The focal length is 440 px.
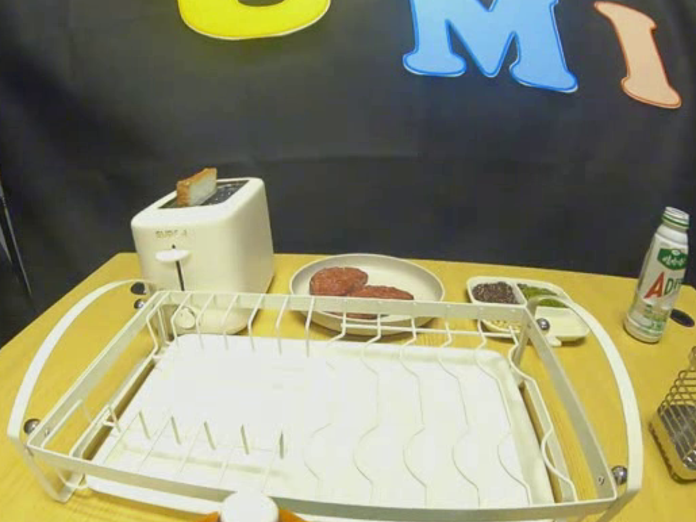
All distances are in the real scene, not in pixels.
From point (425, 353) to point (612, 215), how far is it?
67.5 centimetres

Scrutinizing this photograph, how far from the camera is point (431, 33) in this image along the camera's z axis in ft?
2.393

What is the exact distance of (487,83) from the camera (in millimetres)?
765

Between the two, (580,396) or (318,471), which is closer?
(318,471)

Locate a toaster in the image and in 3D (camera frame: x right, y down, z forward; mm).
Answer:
[203,238], at (-149, -30, 449)

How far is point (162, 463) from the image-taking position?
29.6 cm

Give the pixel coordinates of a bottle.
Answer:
(657, 277)

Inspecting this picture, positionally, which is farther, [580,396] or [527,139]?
[527,139]

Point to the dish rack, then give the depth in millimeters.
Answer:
[319,414], 366 millimeters

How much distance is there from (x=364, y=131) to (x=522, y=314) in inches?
19.88

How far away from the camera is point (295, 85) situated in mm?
758

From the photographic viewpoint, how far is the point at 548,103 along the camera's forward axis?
778mm

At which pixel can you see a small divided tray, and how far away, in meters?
(496, 292), 0.620 meters

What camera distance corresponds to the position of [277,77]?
2.466ft

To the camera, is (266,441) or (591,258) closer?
(266,441)

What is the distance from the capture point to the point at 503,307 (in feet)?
1.430

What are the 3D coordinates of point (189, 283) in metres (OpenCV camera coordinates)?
(-0.171, 0.025, 0.460)

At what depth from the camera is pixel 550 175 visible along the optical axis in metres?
0.822

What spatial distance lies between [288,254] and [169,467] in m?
0.531

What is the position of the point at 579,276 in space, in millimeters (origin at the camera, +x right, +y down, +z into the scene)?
(414, 10, 715)

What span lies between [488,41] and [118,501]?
97.4cm
